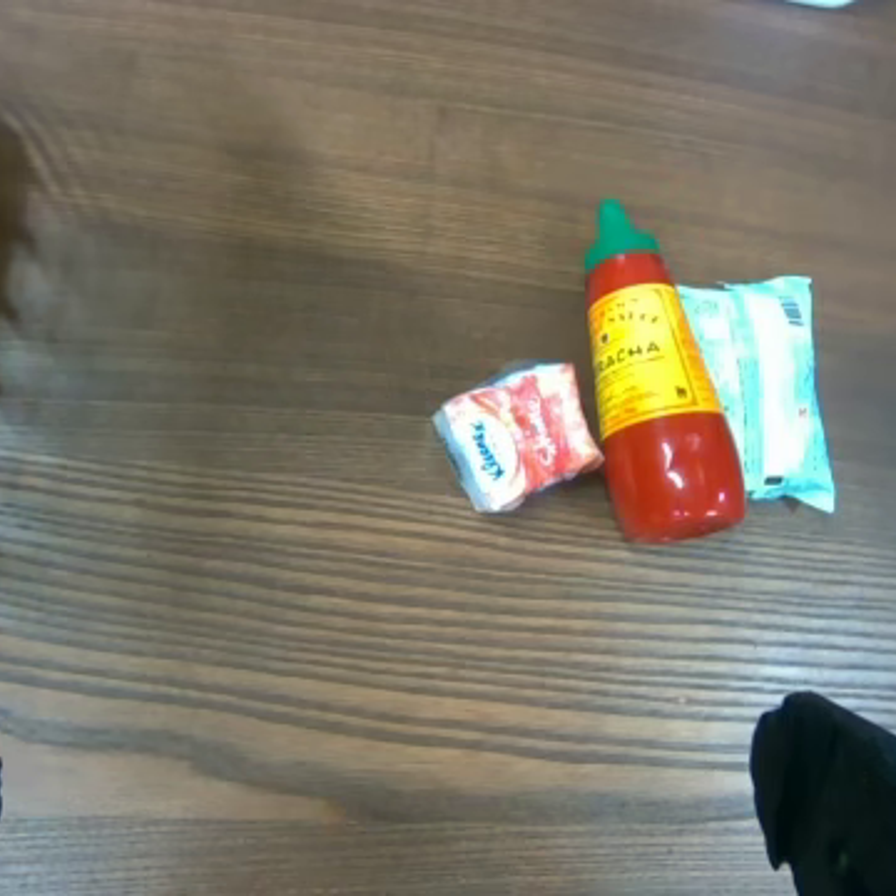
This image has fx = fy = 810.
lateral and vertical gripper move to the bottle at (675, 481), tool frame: Right 13cm, down 10cm.
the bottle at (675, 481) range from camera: 36cm.
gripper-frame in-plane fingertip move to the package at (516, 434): Right 6cm, down 9cm.
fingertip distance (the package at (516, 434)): 29cm.
